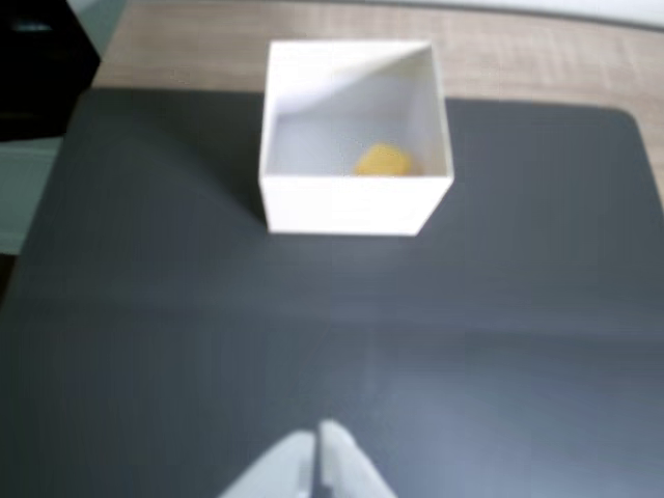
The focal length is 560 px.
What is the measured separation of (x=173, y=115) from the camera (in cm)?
64.9

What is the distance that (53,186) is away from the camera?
58.2 centimetres

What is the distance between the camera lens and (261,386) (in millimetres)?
499

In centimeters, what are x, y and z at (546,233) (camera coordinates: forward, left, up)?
(59.9, -23.5, 0.3)

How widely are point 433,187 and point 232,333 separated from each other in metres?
0.229

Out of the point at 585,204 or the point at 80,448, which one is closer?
the point at 80,448

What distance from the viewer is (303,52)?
53.9 cm

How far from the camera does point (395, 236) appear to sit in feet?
1.922

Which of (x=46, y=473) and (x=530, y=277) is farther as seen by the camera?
(x=530, y=277)

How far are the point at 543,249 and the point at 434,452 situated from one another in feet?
0.811

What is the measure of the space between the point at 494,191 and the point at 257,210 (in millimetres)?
264

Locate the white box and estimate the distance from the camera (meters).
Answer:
(353, 202), 0.507 meters

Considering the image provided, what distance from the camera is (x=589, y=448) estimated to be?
0.488 metres

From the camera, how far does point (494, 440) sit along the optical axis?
0.487 m

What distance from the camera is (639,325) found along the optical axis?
55.1 centimetres

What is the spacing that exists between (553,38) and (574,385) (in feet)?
1.614

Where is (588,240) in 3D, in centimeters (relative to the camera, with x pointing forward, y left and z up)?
(59.8, -28.2, -0.4)
